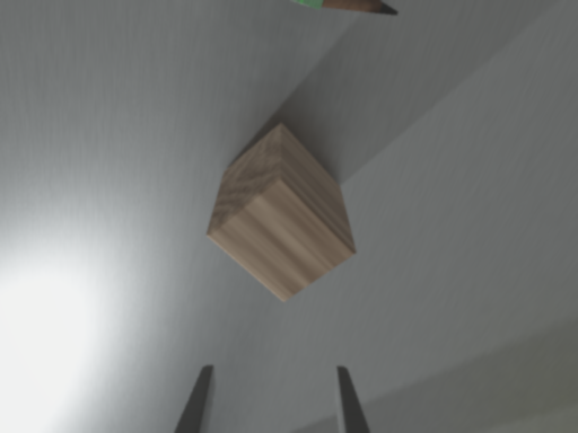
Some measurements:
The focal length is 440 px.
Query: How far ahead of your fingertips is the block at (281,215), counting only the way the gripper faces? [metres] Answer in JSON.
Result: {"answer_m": 0.060}
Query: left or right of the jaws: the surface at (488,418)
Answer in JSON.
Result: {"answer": "right"}
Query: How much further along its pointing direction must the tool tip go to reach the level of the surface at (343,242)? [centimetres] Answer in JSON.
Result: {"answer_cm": 6.0}
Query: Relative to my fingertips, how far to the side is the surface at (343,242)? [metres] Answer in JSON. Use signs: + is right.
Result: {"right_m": 0.027}
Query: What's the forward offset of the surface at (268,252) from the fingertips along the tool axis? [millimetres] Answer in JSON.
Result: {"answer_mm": 60}
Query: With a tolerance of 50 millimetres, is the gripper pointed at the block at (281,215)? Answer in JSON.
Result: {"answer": true}
